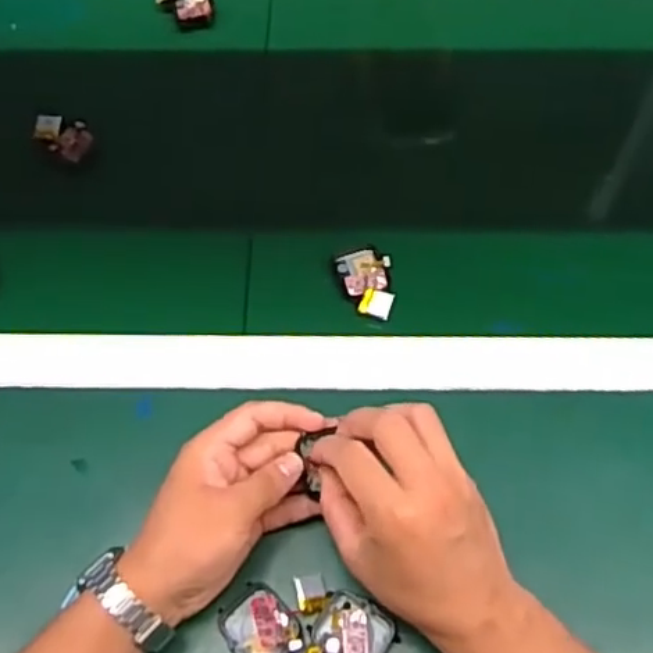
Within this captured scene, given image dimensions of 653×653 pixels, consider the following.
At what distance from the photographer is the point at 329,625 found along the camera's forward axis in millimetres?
459

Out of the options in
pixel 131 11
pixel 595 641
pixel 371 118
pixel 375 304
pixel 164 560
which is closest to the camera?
pixel 164 560

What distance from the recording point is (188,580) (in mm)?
424

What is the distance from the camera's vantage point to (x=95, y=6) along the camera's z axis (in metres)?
0.75

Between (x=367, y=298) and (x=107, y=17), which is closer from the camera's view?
(x=367, y=298)

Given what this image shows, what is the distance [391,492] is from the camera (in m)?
0.40

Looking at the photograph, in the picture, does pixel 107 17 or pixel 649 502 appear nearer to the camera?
pixel 649 502

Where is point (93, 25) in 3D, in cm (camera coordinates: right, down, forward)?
(-22.3, -28.8, 75.6)

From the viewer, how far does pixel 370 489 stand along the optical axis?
0.40 m

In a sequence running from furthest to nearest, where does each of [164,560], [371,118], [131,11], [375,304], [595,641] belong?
[371,118], [131,11], [375,304], [595,641], [164,560]

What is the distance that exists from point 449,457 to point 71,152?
1.353 feet

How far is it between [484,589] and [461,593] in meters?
0.01

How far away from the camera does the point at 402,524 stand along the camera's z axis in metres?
0.40

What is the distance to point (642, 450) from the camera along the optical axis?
51.5cm

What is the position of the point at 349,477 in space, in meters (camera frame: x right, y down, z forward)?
(0.012, 0.079, 0.414)

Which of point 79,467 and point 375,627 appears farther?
point 79,467

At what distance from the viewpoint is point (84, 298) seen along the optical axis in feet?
1.96

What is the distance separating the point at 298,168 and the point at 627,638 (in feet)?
2.62

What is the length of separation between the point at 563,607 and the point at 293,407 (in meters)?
0.21

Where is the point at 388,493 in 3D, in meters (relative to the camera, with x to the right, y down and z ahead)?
(0.031, 0.085, 0.400)

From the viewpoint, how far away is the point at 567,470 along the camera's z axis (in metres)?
0.52

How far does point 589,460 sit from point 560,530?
0.161 feet

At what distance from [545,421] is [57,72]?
773 millimetres
